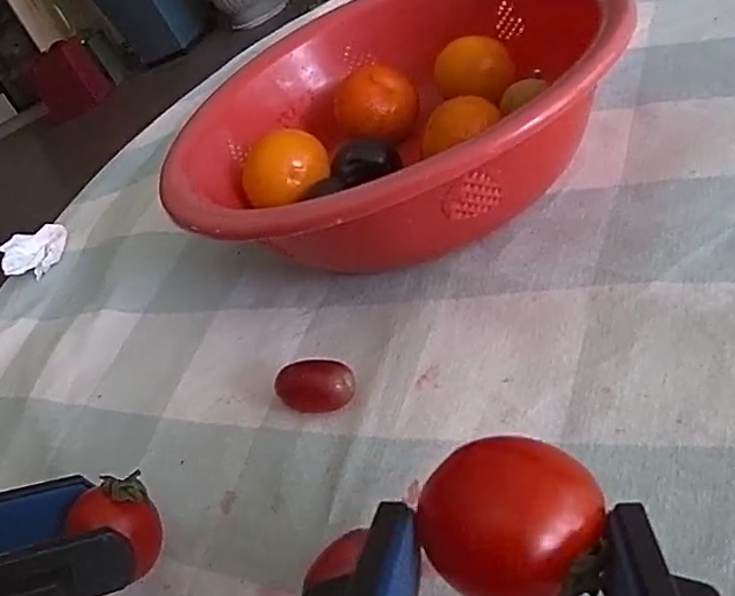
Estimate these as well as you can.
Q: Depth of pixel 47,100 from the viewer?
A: 2.72 metres
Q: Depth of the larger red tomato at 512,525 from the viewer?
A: 0.11 metres
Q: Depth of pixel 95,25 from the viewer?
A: 2.73 metres
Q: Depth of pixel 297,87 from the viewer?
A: 0.34 metres
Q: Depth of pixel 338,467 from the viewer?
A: 0.21 metres
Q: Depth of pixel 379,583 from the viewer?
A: 0.10 metres
